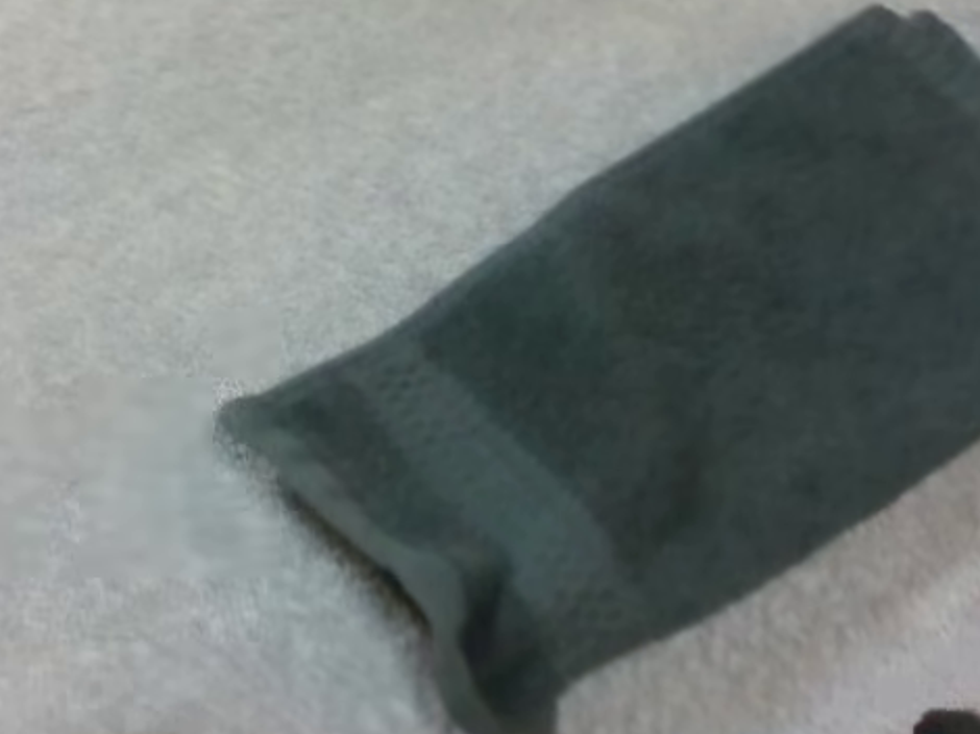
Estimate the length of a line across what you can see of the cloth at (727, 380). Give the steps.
True span ~ 14.1 cm
Edge pixels: (590, 182), (835, 535)
Span in the image = sqrt((835 - 590)**2 + (535 - 182)**2) = 430 px
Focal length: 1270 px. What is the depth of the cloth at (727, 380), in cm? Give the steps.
Distance = focal length * true span / span in the image = 1270 * 14.1 / 430 = 41.6 cm
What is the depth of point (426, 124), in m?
0.43
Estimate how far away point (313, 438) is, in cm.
38.5
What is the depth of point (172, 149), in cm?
42.1
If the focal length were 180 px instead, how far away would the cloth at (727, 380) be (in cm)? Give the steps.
Distance = focal length * true span / span in the image = 180 * 14.1 / 430 = 5.9 cm
